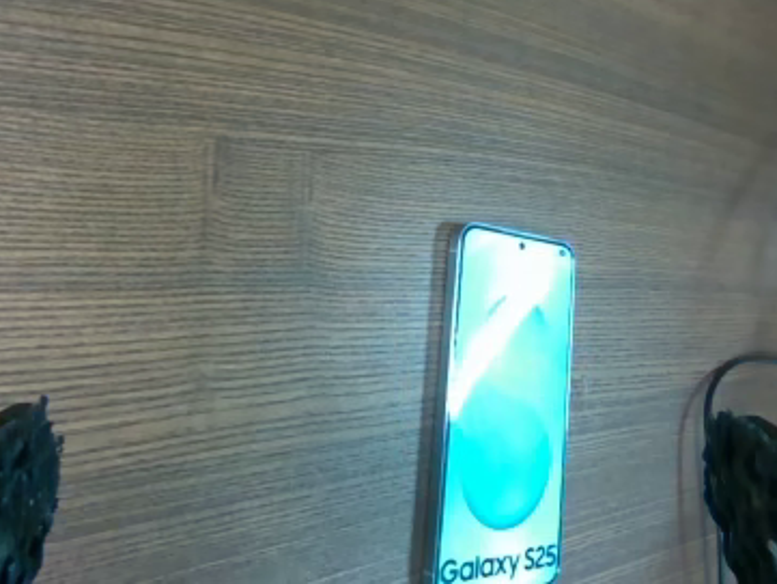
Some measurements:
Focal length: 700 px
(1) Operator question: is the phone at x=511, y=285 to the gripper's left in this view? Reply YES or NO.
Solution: NO
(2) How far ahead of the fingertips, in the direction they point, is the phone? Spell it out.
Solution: seven inches
